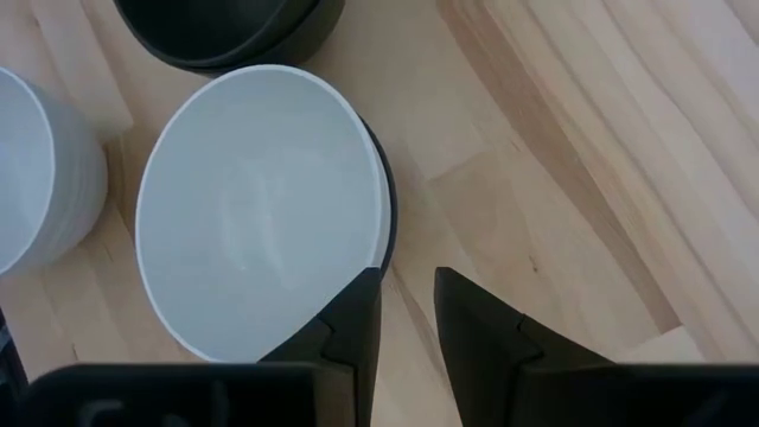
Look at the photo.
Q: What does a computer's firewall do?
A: Filters network traffic
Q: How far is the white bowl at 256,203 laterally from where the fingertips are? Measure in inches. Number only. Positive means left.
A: 3.6
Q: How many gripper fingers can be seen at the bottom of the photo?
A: There are two gripper fingers.
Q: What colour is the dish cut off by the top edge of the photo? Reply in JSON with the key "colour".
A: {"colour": "black"}
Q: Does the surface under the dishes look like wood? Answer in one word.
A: Yes
